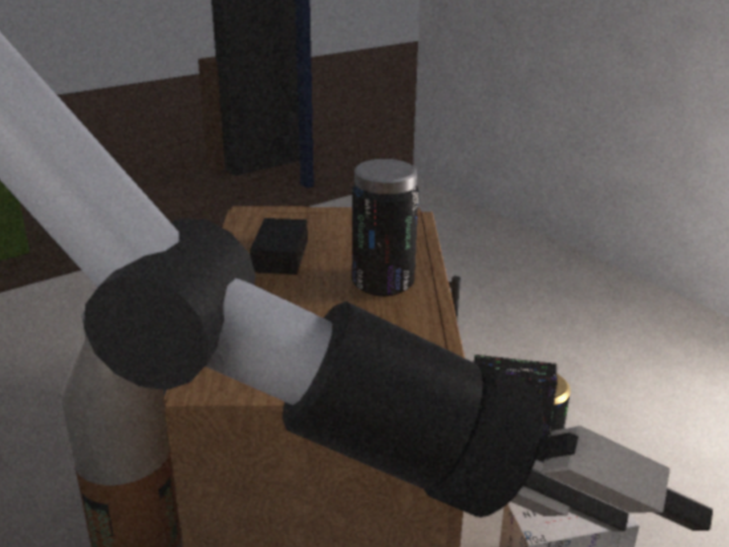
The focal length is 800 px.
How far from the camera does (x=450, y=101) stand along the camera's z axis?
5.595 ft

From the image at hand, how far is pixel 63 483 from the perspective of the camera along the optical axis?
0.963 metres

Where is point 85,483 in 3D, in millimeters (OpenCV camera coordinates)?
(-257, 194, 750)

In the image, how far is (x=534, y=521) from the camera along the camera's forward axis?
0.805m

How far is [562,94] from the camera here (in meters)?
1.464

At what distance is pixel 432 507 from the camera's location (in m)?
0.675

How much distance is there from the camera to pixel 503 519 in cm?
84.1

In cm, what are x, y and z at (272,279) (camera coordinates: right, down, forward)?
(-9.1, 0.6, 80.4)

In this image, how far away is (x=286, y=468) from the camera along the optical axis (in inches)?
25.66

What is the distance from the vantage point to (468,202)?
1.738 m

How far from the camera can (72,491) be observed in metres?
0.951

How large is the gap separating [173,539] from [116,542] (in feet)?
0.197

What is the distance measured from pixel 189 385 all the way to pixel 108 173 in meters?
0.319

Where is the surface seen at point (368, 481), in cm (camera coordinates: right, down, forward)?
(0.3, 17.1, 66.0)
